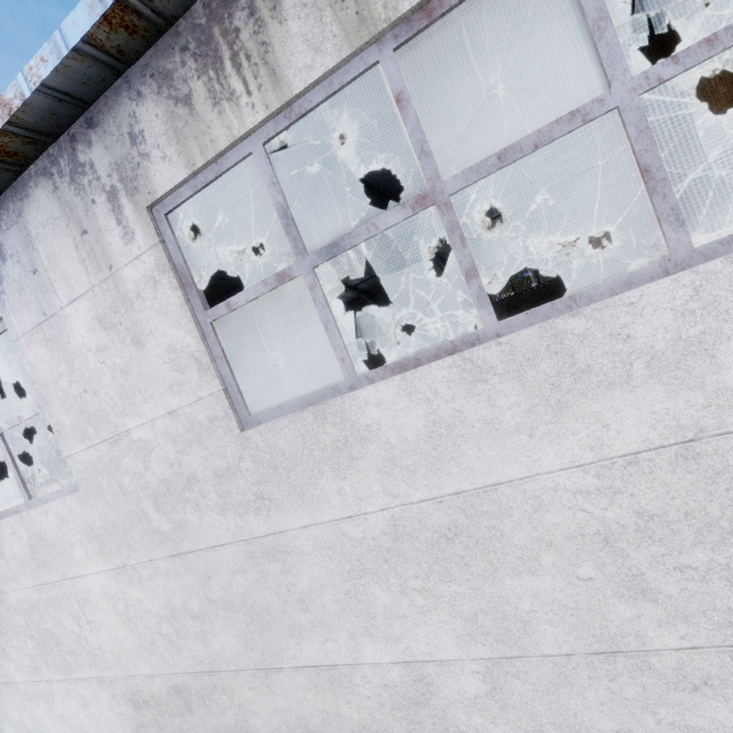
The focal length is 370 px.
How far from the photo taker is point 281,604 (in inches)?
135

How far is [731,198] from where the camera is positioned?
22.3 ft

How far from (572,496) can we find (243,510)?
107 inches

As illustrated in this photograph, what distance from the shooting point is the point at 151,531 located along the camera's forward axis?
3.82 meters

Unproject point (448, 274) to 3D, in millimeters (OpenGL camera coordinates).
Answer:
(4004, 4508, -17922)

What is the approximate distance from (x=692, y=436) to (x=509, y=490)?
110 cm

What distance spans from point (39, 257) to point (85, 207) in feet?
2.74

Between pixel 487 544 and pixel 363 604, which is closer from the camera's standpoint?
pixel 487 544

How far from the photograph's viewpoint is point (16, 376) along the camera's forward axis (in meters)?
9.61

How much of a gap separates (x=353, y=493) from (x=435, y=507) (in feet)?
2.17

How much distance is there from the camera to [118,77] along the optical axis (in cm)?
299

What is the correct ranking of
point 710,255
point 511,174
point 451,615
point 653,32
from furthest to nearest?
point 511,174, point 653,32, point 451,615, point 710,255

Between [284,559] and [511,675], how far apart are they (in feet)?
6.60

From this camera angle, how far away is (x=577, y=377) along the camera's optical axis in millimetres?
2301

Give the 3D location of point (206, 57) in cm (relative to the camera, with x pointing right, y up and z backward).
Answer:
(-119, 230, -273)

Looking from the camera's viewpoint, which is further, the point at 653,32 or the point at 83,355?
the point at 653,32

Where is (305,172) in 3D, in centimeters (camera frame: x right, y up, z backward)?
(-104, 329, -622)

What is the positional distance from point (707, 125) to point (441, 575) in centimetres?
911

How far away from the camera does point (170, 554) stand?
12.5 feet

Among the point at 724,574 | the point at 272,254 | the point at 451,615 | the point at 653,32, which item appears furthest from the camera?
the point at 272,254

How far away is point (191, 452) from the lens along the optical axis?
3455 mm

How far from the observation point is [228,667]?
12.5 ft

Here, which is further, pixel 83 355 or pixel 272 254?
pixel 272 254
